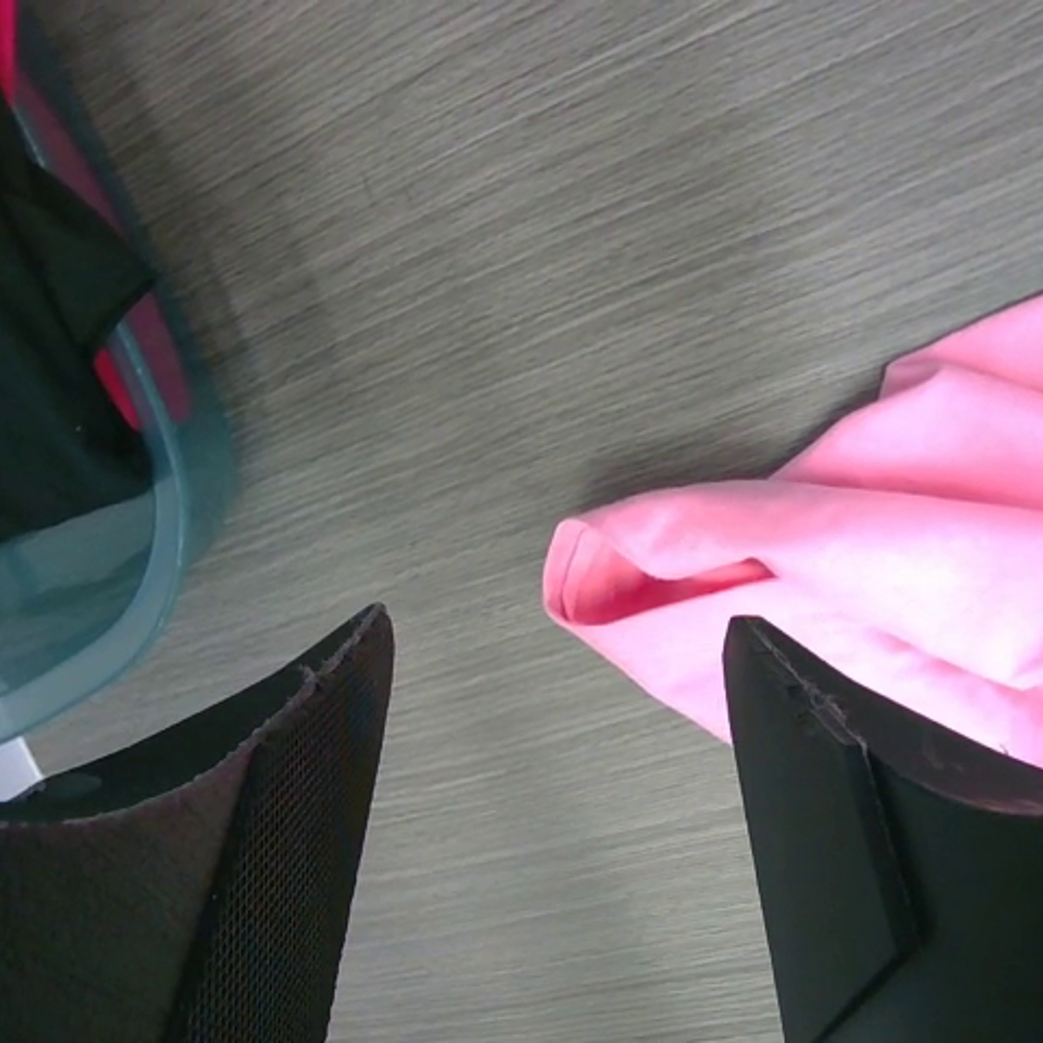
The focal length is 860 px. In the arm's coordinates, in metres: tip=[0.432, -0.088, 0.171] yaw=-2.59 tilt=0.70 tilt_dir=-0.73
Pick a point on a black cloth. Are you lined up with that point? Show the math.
Black cloth: pixel (9, 281)
Spot straight below the gripper: (660, 508)
Error right in the picture ≈ -0.166 m
Error up in the picture ≈ 0.066 m
Picture right, in the arm's axes = (cos(yaw), sin(yaw)) = (cos(-2.59), sin(-2.59)) = (-0.852, -0.524)
Picture up, in the arm's axes = (-sin(yaw), cos(yaw)) = (0.524, -0.852)
Move = error right × picture right + error up × picture up = -0.166 × (-0.852, -0.524) + 0.066 × (0.524, -0.852) = (0.176, 0.031) m
Goal = tip + move = (0.432, -0.088) + (0.176, 0.031) = (0.608, -0.057) m
Distance to move = √(0.176² + 0.031²) = 0.179 m
Lined up (within 0.02 m)? 0.179 ≥ 0.02, so no
